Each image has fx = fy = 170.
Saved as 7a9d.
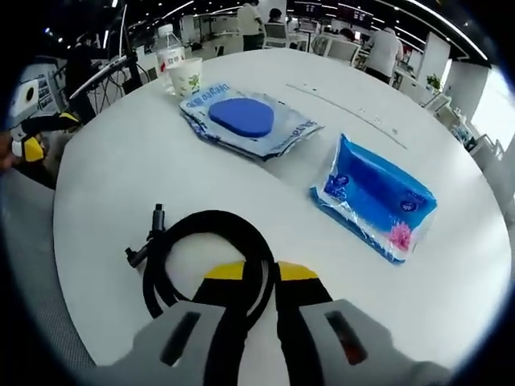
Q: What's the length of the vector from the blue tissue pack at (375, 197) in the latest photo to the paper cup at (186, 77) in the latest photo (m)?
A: 0.335
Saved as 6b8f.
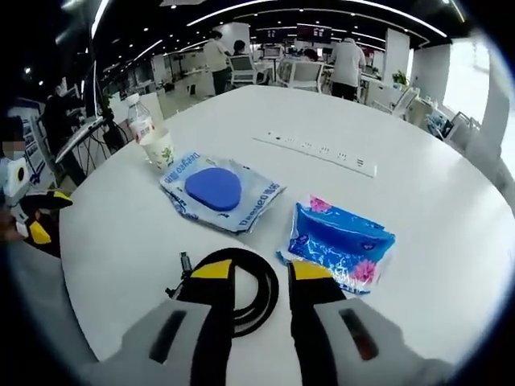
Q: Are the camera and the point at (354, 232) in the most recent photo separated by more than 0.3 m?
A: no
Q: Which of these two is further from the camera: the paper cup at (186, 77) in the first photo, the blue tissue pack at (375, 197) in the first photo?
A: paper cup
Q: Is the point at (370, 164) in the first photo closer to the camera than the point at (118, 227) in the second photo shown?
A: yes
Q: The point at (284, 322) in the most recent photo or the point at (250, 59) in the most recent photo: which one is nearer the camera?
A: point at (284, 322) in the most recent photo
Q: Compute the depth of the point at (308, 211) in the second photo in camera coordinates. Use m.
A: 0.189
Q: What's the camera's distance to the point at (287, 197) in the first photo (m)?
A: 0.160
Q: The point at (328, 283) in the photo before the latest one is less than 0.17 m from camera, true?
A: yes
